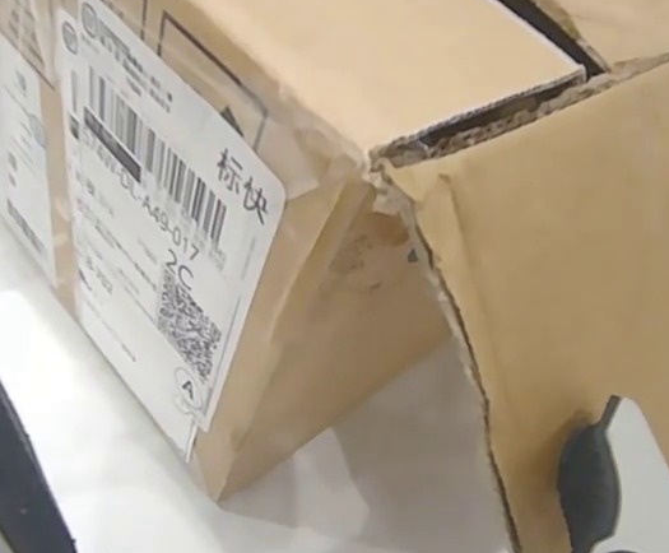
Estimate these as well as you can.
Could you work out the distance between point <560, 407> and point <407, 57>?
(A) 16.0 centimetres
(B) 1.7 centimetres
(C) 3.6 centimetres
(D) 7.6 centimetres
(D) 7.6 centimetres
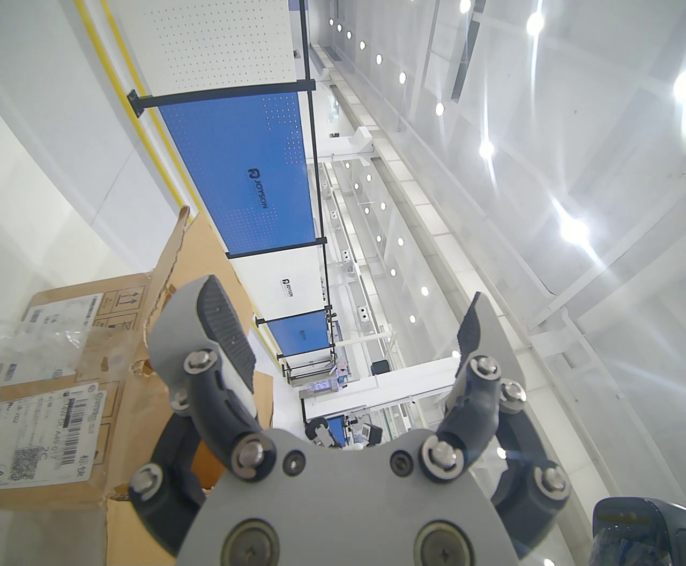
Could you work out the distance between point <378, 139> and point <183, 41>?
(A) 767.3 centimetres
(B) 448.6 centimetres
(A) 767.3 centimetres
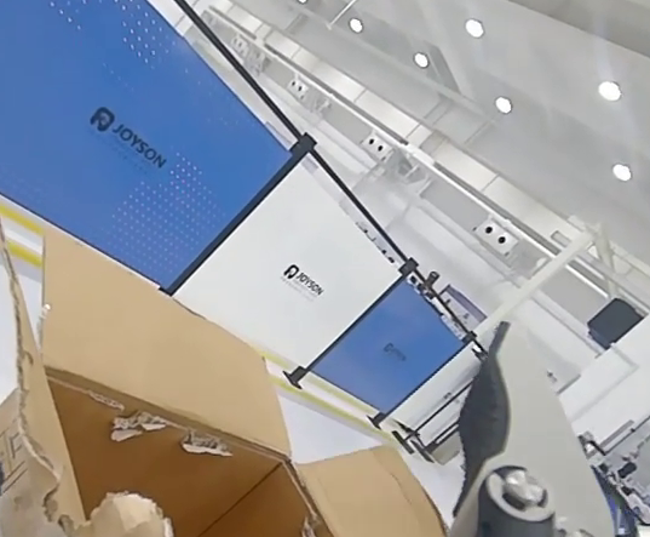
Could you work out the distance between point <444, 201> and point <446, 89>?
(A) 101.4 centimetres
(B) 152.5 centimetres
(B) 152.5 centimetres
